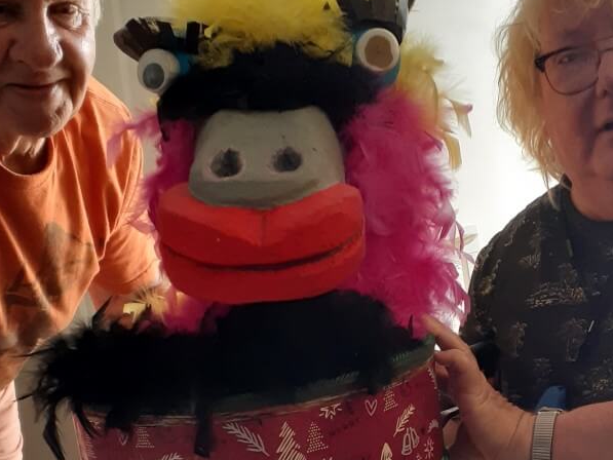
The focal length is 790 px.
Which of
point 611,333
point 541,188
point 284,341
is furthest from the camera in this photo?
point 541,188

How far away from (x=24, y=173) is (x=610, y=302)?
2.46ft

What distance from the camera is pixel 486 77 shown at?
2.13 metres

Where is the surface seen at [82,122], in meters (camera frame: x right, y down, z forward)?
(-0.32, -0.15, 1.14)

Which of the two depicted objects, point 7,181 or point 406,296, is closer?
point 406,296

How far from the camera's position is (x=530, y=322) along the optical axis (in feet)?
3.13

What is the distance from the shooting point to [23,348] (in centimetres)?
110

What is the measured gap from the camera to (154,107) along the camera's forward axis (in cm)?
69

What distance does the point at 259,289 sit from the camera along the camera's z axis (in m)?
0.59

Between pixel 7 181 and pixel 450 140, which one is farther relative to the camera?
pixel 7 181

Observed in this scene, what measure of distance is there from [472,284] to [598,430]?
306 millimetres

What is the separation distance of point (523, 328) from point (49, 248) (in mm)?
623

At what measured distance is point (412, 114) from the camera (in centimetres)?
65

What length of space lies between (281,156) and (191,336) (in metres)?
0.16

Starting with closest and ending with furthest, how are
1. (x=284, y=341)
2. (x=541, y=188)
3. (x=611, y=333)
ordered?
(x=284, y=341)
(x=611, y=333)
(x=541, y=188)

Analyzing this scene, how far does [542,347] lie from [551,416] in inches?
4.9

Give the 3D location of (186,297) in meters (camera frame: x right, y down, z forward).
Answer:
(-0.10, 0.05, 0.65)

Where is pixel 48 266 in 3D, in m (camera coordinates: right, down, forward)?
(-0.34, 0.05, 1.09)

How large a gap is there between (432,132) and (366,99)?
75 mm

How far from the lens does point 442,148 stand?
26.5 inches

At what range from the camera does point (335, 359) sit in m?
0.61

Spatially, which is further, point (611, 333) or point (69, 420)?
point (611, 333)

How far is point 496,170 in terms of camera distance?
2200 mm
